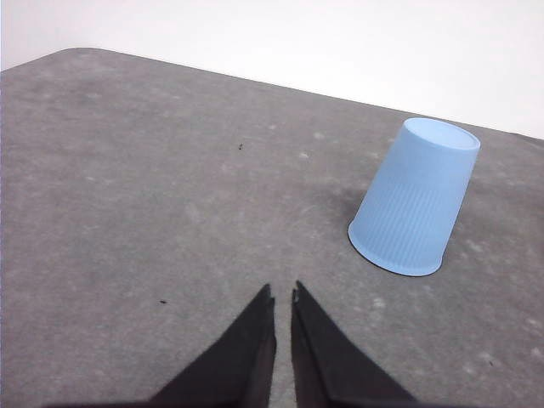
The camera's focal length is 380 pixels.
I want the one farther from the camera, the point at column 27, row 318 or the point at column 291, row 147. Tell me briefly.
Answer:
The point at column 291, row 147 is the farther one.
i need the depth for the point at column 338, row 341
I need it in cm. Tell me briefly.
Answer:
Looks like 8.9 centimetres.
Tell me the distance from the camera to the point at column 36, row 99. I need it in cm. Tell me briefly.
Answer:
Depth: 47.3 centimetres.
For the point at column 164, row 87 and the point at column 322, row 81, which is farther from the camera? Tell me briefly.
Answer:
It would be the point at column 322, row 81.
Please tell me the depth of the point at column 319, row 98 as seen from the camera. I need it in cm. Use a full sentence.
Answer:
The camera is 68.7 centimetres from the point at column 319, row 98.
